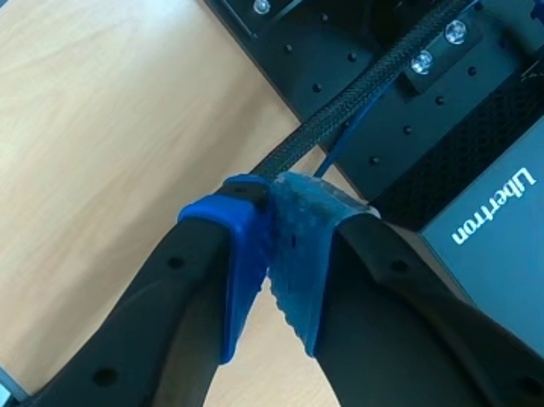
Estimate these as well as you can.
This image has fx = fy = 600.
- the point at (56, 65) / the point at (141, 345) distance (cm): 30.1
- the point at (141, 345) z distance from camera (cm): 7.4
- camera distance the point at (3, 0) minus the point at (320, 247) (cm): 21.4
- point-to-point distance the point at (221, 15)–the point at (3, 0) (cm): 12.7
- depth of the point at (359, 177) (cm): 39.0
- measured depth of the point at (221, 15) (cm): 35.6
